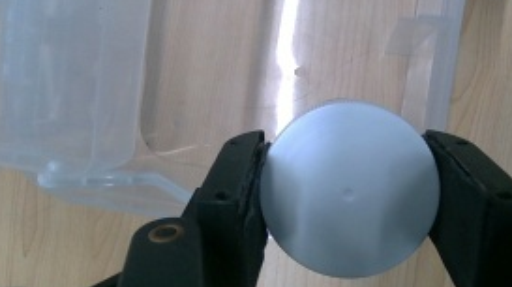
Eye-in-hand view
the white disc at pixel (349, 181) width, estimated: 3.8 cm.
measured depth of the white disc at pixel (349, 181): 8.7 cm.
